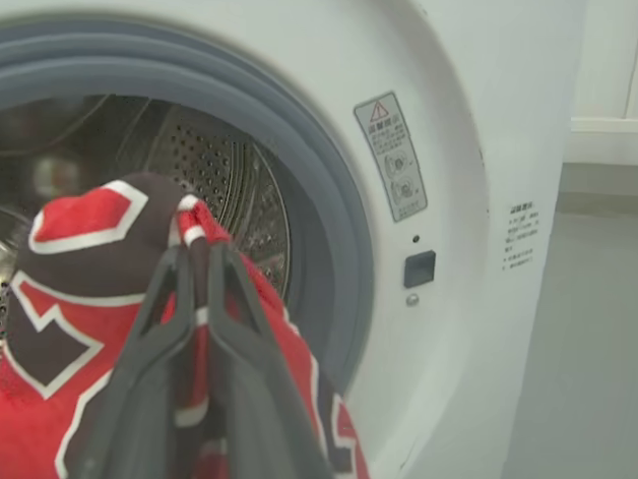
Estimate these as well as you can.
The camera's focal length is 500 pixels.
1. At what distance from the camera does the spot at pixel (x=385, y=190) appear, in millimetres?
Approx. 312 mm.
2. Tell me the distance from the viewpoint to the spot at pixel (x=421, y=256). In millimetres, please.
Approx. 346 mm.
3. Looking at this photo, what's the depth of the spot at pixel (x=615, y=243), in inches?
Approx. 56.2 in.
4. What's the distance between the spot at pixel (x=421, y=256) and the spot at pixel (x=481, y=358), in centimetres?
Approx. 9.8 cm.
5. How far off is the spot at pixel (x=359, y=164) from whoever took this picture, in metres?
Approx. 0.294 m.
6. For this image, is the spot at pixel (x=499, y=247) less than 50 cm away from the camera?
Yes.
